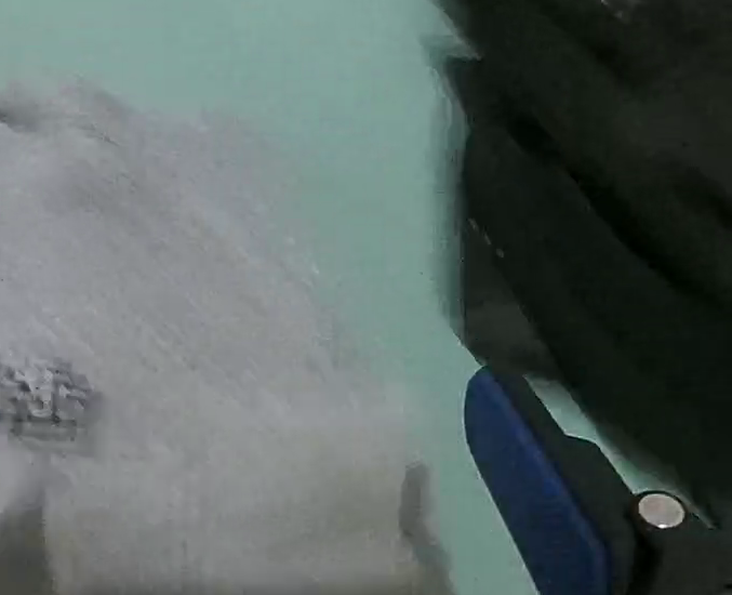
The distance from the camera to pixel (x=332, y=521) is 18.1 centimeters.
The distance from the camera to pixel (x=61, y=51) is 29.3 centimeters.
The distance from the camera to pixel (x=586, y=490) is 8.6 centimeters.
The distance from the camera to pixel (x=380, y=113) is 30.7 centimeters.
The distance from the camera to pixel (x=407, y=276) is 24.7 centimeters.
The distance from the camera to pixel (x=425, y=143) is 30.0 centimeters.
